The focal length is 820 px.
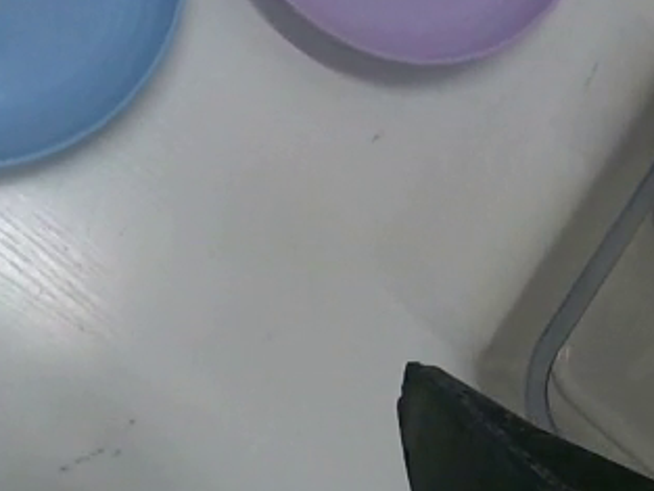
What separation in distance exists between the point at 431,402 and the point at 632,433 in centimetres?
36.9

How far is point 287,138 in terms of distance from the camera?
1.303 feet

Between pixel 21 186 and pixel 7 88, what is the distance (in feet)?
0.141

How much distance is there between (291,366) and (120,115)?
0.141 meters

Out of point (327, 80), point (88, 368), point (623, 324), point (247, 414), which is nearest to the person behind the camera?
point (88, 368)

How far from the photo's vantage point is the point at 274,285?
1.277ft

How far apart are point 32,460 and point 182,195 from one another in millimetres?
137

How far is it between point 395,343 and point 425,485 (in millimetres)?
278

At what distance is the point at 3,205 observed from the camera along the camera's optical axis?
0.345 m

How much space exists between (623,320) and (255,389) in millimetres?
208

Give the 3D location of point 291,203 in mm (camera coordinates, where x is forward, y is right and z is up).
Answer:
(395, -18, 20)

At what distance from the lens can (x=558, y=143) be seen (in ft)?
1.494

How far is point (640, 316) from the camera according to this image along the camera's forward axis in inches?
18.40

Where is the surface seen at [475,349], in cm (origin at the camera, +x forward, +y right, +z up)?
(42.7, 7.3, -5.3)

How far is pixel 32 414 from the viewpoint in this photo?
0.343 metres

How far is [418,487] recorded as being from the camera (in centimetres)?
13.6

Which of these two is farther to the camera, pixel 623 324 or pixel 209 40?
pixel 623 324

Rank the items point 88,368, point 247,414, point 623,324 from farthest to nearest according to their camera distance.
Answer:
point 623,324 → point 247,414 → point 88,368

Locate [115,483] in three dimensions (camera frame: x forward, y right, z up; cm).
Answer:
(35.4, -9.4, -10.7)

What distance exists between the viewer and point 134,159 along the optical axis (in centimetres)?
36.9

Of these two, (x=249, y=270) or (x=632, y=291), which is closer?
(x=249, y=270)

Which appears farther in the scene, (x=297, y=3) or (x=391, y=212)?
(x=391, y=212)

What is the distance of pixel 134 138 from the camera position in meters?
0.369
